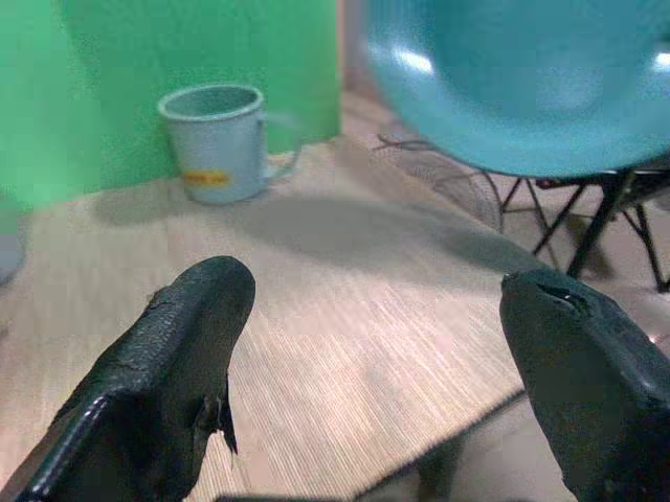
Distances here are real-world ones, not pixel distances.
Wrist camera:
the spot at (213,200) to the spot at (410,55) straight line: 19 cm
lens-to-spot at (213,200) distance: 36 cm
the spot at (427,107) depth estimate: 28 cm
